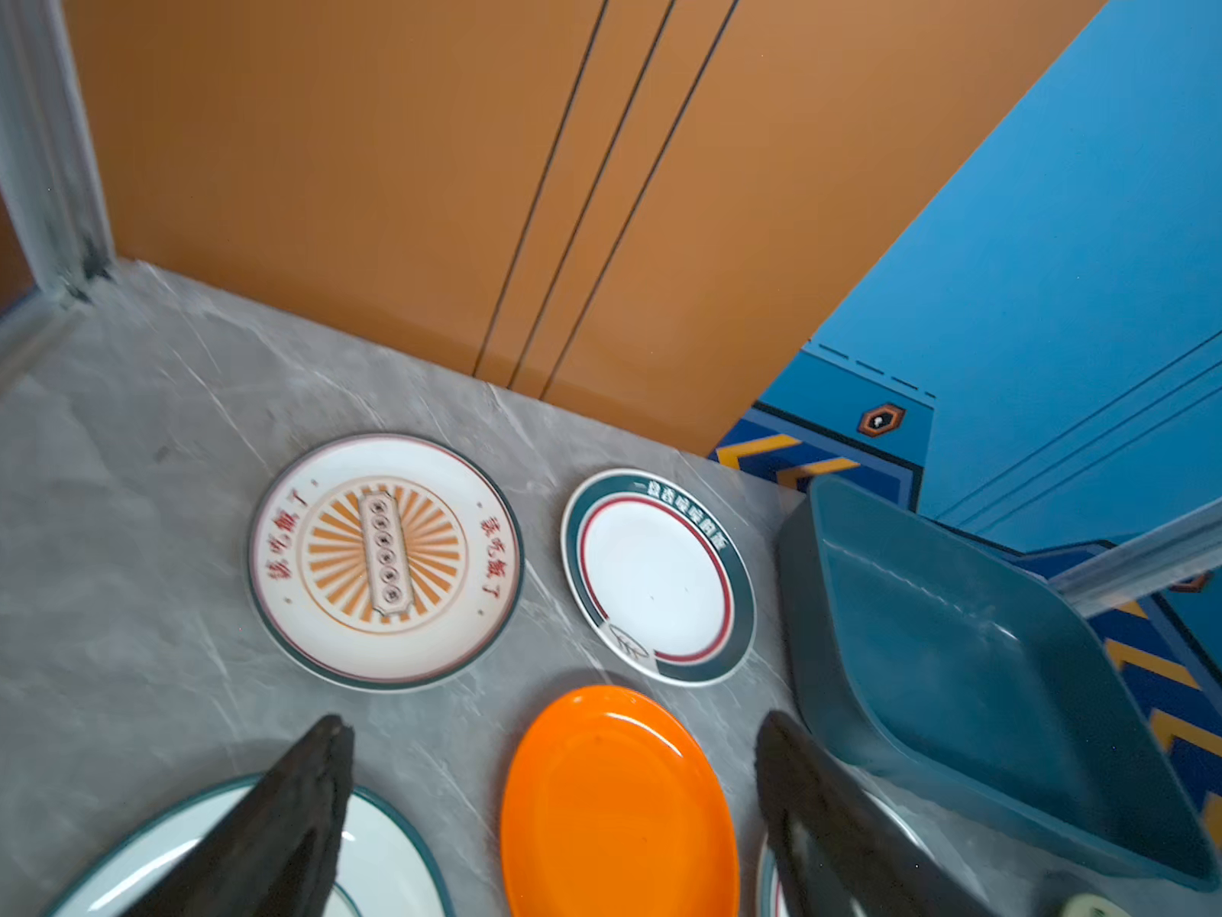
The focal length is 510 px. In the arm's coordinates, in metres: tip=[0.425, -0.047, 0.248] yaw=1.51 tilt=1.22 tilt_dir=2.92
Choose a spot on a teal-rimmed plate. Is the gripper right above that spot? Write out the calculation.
Teal-rimmed plate: at (387, 880)
Where the gripper would land: (362, 868)
Gap right in the image ~ 0.012 m
Gap up in the image ~ -0.004 m
Image right, in the arm's axes = (cos(yaw), sin(yaw)) = (cos(1.51), sin(1.51)) = (0.061, 0.998)
Image up, in the arm's axes = (-sin(yaw), cos(yaw)) = (-0.998, 0.061)
Move = gap right * image right + gap up * image up = 0.012 * (0.061, 0.998) + (-0.004) * (-0.998, 0.061) = (0.005, 0.012) m
Target = tip + move = (0.425, -0.047) + (0.005, 0.012) = (0.430, -0.035) m
Distance to move = sqrt(0.005**2 + 0.012**2) = 0.013 m
Lined up (within 0.02 m)? 0.013 < 0.02, so yes
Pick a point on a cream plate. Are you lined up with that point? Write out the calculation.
Cream plate: at (387, 545)
Where the gripper would land: (362, 868)
Gap right in the image ~ -0.021 m (measured in the arm's xy plane; from this camera angle, the point appears right of the landing spot)
Gap up in the image ~ 0.169 m
Image right, in the arm's axes = (cos(yaw), sin(yaw)) = (cos(1.51), sin(1.51)) = (0.061, 0.998)
Image up, in the arm's axes = (-sin(yaw), cos(yaw)) = (-0.998, 0.061)
Move = gap right * image right + gap up * image up = -0.021 * (0.061, 0.998) + 0.169 * (-0.998, 0.061) = (-0.170, -0.011) m
Target = tip + move = (0.425, -0.047) + (-0.170, -0.011) = (0.255, -0.058) m
Distance to move = sqrt((-0.170)**2 + (-0.011)**2) = 0.170 m
Lined up (within 0.02 m)? 0.170 >= 0.02, so no
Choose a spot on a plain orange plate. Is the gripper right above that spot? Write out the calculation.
Plain orange plate: at (616, 819)
Where the gripper would land: (362, 868)
Gap right in the image ~ 0.147 m
Gap up in the image ~ 0.026 m
Image right, in the arm's axes = (cos(yaw), sin(yaw)) = (cos(1.51), sin(1.51)) = (0.061, 0.998)
Image up, in the arm's axes = (-sin(yaw), cos(yaw)) = (-0.998, 0.061)
Move = gap right * image right + gap up * image up = 0.147 * (0.061, 0.998) + 0.026 * (-0.998, 0.061) = (-0.017, 0.148) m
Target = tip + move = (0.425, -0.047) + (-0.017, 0.148) = (0.408, 0.101) m
Distance to move = sqrt((-0.017)**2 + 0.148**2) = 0.149 m
Lined up (within 0.02 m)? 0.149 >= 0.02, so no
